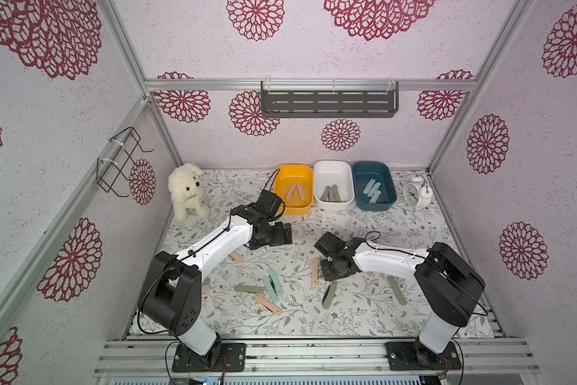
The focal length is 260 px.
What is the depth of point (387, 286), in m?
0.892
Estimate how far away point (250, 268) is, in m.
0.931
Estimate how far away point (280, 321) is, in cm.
82.0
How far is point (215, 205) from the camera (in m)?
1.113
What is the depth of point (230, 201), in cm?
112.6
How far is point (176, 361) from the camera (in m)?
0.745
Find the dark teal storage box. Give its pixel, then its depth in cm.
(364, 172), 119.1 cm
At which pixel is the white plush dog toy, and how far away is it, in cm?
(186, 192), 93.0 cm
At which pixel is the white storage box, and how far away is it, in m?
(329, 172), 1.217 m
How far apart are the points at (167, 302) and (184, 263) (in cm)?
7.2
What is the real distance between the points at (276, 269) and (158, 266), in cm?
52.1
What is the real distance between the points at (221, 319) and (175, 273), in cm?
41.7
